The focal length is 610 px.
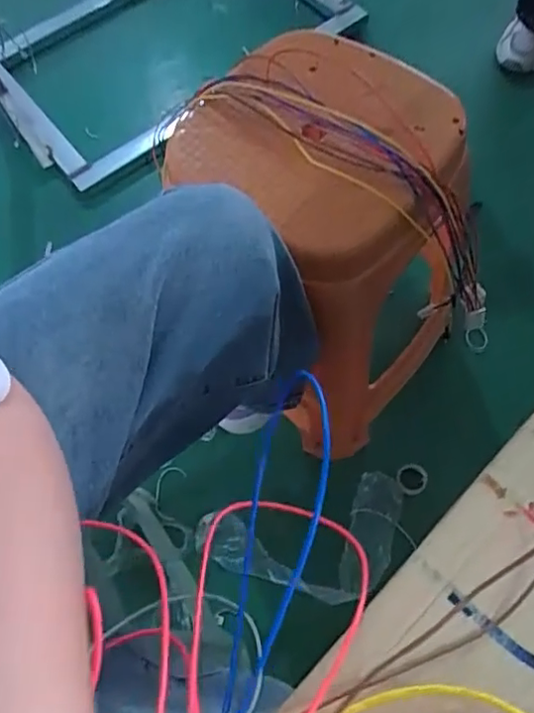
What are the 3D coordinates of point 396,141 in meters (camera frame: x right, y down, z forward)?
(0.139, -0.231, 0.653)

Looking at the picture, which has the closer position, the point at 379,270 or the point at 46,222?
the point at 379,270

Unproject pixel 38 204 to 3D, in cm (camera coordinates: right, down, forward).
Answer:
(-49.4, -32.7, 130.8)

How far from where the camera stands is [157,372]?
1.372 ft

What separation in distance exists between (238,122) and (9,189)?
2.876ft

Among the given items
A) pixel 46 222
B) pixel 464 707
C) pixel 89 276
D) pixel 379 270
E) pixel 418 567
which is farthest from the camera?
pixel 46 222

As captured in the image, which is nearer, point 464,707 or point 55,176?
point 464,707

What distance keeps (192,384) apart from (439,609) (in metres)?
0.26

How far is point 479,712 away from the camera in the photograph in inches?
7.82

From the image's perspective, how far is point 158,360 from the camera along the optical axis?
0.41 metres

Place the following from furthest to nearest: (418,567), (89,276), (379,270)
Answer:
(379,270) > (89,276) > (418,567)

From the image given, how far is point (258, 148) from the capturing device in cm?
64.1

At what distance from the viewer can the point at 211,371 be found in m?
0.45

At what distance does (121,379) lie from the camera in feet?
1.28

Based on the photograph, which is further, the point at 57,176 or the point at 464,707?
the point at 57,176

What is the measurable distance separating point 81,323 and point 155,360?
5.4 cm

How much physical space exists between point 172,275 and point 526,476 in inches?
9.79

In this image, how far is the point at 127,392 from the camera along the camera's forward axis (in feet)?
1.28

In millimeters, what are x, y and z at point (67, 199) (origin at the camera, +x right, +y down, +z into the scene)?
(-414, -325, 1260)

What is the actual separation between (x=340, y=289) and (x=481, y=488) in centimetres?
41.4

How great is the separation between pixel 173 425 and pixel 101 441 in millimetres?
82

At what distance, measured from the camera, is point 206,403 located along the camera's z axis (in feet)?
1.54

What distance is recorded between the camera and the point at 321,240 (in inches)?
23.32
